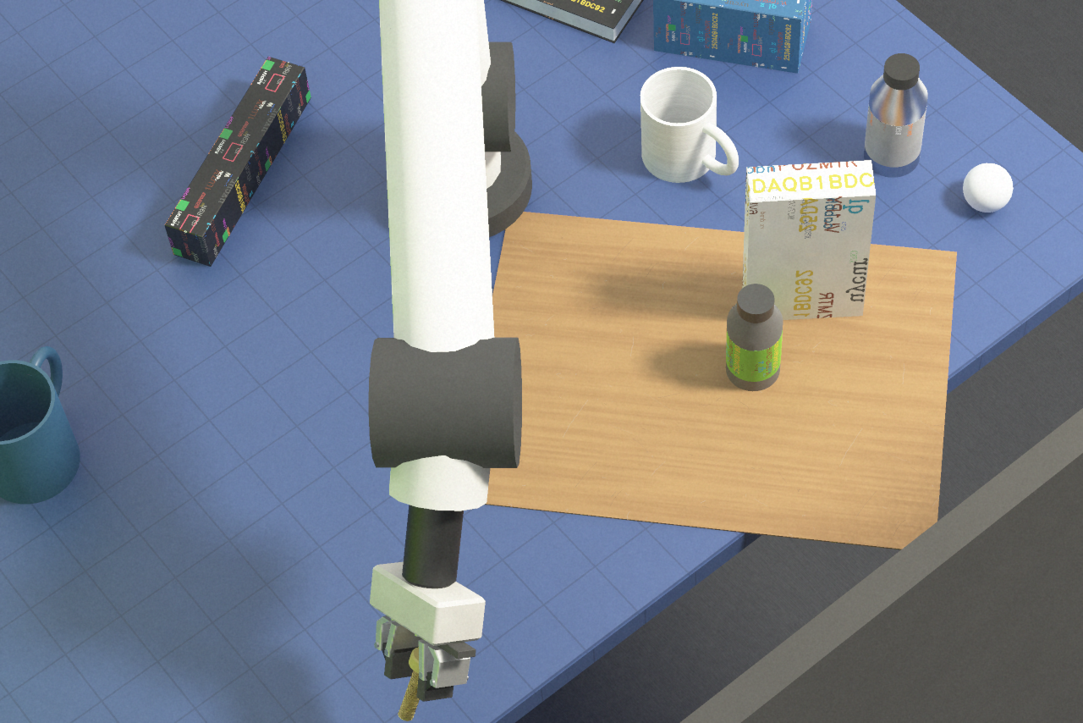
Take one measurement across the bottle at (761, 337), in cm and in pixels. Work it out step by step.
Physical span: about 4.5 cm
Edge pixels: (726, 337), (782, 337)
Apparent span = 782 - 726 = 56 px
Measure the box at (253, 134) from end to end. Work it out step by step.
Physical span: about 21.1 cm
Edge pixels: (181, 256), (296, 64)
Apparent span = sqrt((296 - 181)^2 + (256 - 64)^2) = 224 px
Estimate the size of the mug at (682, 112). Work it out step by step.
Physical span: about 10.0 cm
Edge pixels: (675, 66), (693, 178)
Apparent span = sqrt((693 - 675)^2 + (178 - 66)^2) = 113 px
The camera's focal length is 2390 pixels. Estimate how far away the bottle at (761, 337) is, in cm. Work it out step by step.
Distance from the camera = focal length * physical span / apparent span = 2390 * 4.5 / 56 = 192.1 cm
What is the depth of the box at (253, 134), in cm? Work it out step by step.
Distance from the camera = focal length * physical span / apparent span = 2390 * 21.1 / 224 = 225.1 cm
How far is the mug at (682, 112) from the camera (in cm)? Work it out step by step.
Distance from the camera = focal length * physical span / apparent span = 2390 * 10.0 / 113 = 211.5 cm
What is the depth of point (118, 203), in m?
2.144
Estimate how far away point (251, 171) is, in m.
2.120
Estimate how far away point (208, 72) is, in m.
2.223
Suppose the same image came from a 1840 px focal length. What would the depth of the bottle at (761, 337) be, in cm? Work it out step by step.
Distance from the camera = focal length * physical span / apparent span = 1840 * 4.5 / 56 = 147.9 cm
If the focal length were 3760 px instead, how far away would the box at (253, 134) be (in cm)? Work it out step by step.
Distance from the camera = focal length * physical span / apparent span = 3760 * 21.1 / 224 = 354.2 cm
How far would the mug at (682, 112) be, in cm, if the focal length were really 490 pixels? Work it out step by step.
Distance from the camera = focal length * physical span / apparent span = 490 * 10.0 / 113 = 43.4 cm
